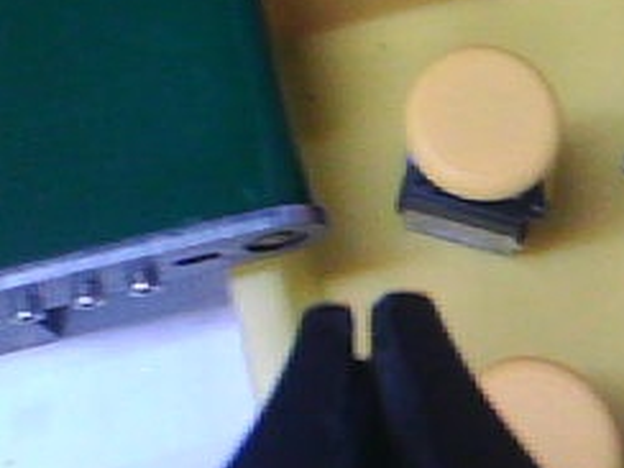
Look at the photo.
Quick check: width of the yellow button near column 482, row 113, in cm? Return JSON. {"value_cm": 4}
